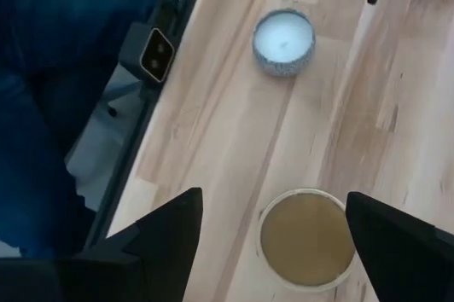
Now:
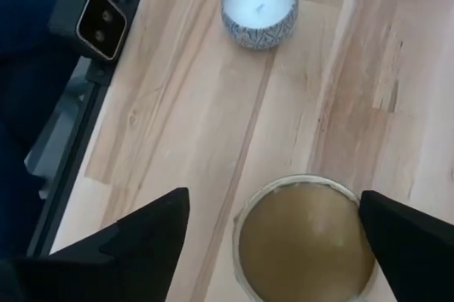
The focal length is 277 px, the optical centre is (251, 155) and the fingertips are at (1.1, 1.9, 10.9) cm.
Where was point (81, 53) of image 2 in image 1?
[139, 77]
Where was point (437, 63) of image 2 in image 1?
[431, 92]
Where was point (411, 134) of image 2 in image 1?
[407, 151]
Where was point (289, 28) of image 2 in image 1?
[308, 61]
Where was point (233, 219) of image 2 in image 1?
[258, 212]
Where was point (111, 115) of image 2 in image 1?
[158, 127]
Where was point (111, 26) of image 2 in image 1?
[162, 56]
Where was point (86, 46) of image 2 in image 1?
[145, 73]
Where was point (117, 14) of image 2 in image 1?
[167, 46]
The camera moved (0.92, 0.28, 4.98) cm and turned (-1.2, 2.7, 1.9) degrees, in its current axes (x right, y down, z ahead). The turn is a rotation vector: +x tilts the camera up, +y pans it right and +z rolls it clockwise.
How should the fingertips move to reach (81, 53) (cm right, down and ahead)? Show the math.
Match in image 1: (139, 77)
Lens distortion: small
Corrected for the turn = (139, 77) rotated by (1.2, -2.7, -1.9) degrees = (120, 73)
Disparity in x = 120 - 81 = 39 px
Pixels from centre = 120 - 251 = -131 px
Depth = (focal length * move right - pixels from centre * move ahead) / disparity = (277 * 0.92 - (-131) * 4.98) / 39 = (254.84 - (-652.38)) / 39 = 907.22 / 39 = 23.3 cm
Right of the camera ≈ -14.4 cm
Down from the camera ≈ -8.7 cm
Offset = (right, down, depth) - fingertips = (-14.4, -8.7, 23.3) - (1.1, 1.9, 10.9) = (-15.5, -10.6, 12.4) cm
Would the fingertips close on that exact spot? no
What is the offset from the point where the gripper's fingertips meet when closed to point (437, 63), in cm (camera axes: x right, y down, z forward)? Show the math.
Match in image 1: (431, 92)
Lens distortion: small
Corrected for the turn = (431, 92) rotated by (1.2, -2.7, -1.9) degrees = (412, 82)
Disparity in x = 412 - 437 = -25 px
Pixels from centre = 412 - 251 = 161 px
Depth = (focal length * move right - pixels from centre * move ahead) / disparity = (277 * 0.92 - 161 * 4.98) / (-25) = (254.84 - 801.78) / (-25) = -546.94 / (-25) = 21.9 cm
Right of the camera ≈ 14.9 cm
Down from the camera ≈ -7.4 cm
Offset = (right, down, depth) - fingertips = (14.9, -7.4, 21.9) - (1.1, 1.9, 10.9) = (13.8, -9.3, 11.0) cm
Would the fingertips close on that exact spot? no
